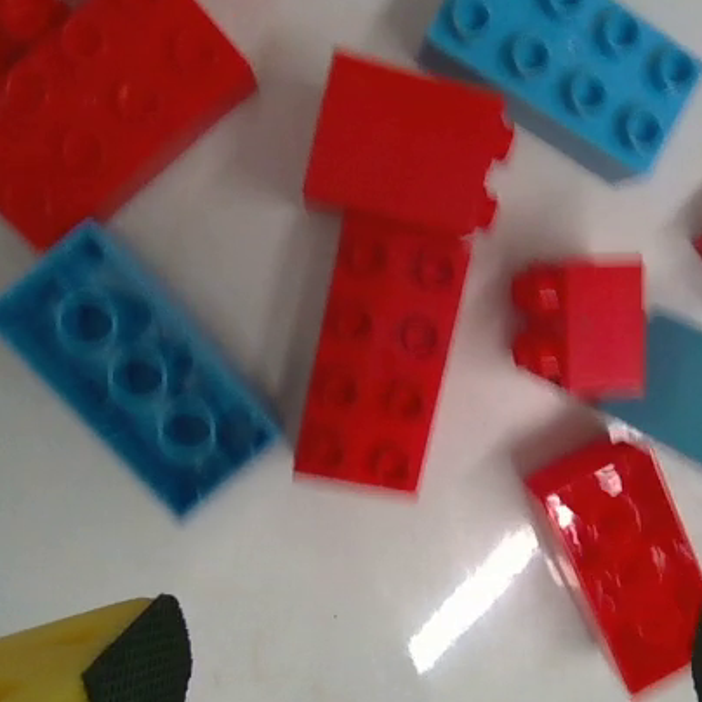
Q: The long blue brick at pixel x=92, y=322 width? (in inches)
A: Around 1.3in across.
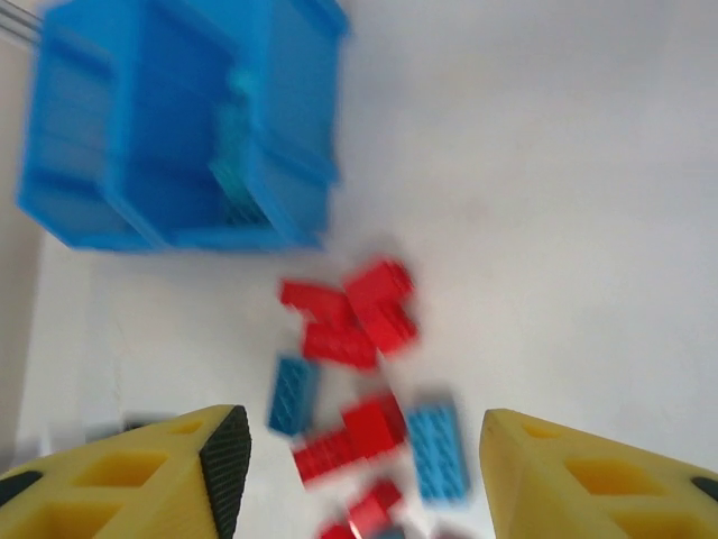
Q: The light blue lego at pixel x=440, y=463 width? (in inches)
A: Around 1.3in across.
